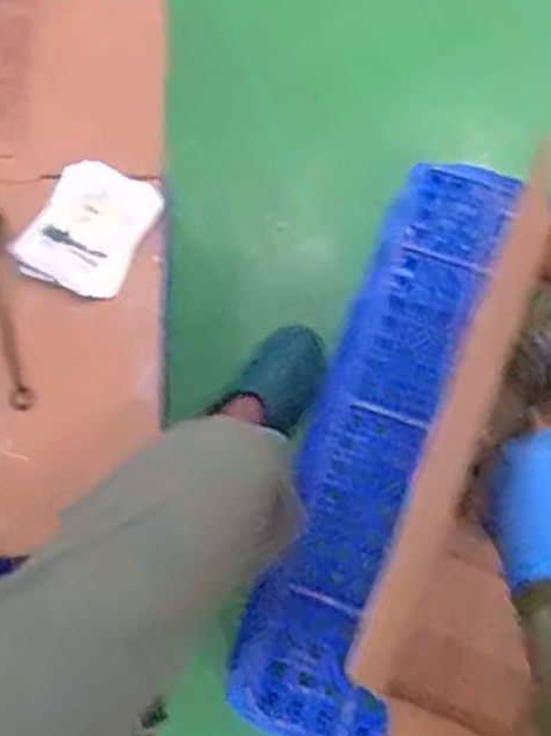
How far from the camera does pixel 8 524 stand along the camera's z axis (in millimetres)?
685

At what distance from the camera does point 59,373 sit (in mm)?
736

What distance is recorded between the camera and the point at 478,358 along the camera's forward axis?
0.669 m

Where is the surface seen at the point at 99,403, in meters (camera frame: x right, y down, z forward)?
(-0.159, 0.031, 0.726)

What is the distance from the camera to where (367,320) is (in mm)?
781

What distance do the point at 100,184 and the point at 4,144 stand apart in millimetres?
104

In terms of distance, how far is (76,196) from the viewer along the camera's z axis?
0.782 meters

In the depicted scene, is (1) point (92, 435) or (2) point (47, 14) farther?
(2) point (47, 14)

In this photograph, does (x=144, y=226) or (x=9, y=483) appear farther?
(x=144, y=226)

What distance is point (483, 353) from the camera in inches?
26.48

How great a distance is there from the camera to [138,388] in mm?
726

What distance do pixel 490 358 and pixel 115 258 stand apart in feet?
1.207

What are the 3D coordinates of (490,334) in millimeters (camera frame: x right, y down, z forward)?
(183, -29, 671)

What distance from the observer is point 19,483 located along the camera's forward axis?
70.2cm

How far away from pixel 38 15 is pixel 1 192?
0.629ft

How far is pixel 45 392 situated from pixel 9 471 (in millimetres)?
75

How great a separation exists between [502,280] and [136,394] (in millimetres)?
336

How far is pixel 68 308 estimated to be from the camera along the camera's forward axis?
758 mm

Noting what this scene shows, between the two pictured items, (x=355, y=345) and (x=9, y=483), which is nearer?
(x=9, y=483)

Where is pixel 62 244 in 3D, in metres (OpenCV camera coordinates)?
(-0.208, -0.121, 0.773)

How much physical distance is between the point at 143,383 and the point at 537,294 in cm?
35.4
